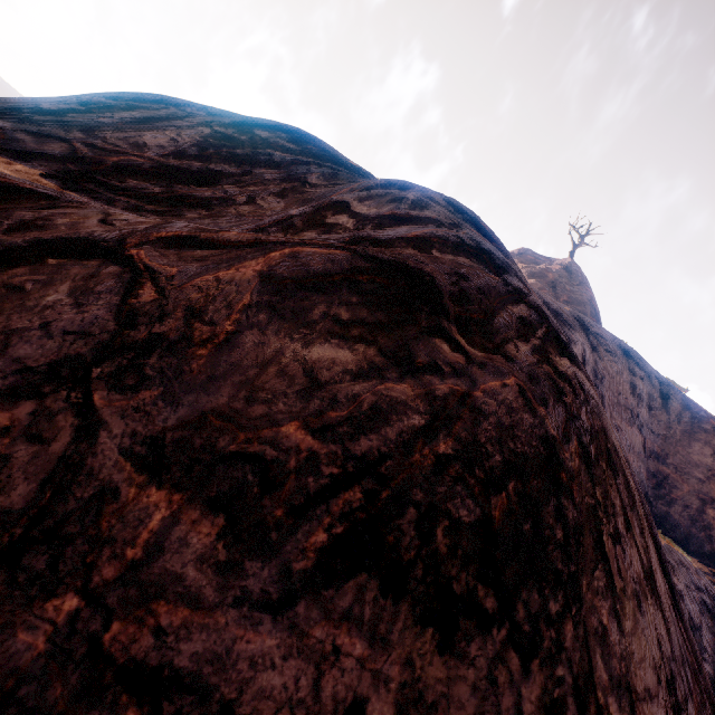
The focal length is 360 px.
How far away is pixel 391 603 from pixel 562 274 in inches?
1041

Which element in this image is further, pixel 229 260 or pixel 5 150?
pixel 5 150

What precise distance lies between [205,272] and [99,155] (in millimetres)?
3072

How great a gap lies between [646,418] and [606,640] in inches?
676

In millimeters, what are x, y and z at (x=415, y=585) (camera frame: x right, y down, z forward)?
(110, 437, 684)

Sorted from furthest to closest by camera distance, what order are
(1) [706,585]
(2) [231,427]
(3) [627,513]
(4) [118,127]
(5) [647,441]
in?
(5) [647,441] > (1) [706,585] > (4) [118,127] > (3) [627,513] > (2) [231,427]

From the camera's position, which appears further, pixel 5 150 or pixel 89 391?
pixel 5 150

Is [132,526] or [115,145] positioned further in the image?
[115,145]

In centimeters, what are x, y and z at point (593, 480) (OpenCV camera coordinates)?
(72, 38, 109)

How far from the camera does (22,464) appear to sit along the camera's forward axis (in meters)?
0.65

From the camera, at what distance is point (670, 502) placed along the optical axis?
523 inches

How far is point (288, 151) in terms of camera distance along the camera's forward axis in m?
4.14

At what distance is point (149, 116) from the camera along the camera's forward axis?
4.38 metres

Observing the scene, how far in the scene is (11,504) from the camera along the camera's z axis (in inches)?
24.1

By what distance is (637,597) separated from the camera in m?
1.03

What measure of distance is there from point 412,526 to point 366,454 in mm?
172

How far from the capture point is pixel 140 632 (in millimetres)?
543

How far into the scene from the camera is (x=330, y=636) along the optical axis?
23.4 inches

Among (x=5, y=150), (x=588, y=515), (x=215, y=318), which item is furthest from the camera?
(x=5, y=150)

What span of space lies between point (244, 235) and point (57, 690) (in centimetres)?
112

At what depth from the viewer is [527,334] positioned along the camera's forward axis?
1.31 metres

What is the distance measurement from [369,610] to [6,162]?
3.46 metres

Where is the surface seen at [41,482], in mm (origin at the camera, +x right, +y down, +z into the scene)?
(-563, 222, 638)
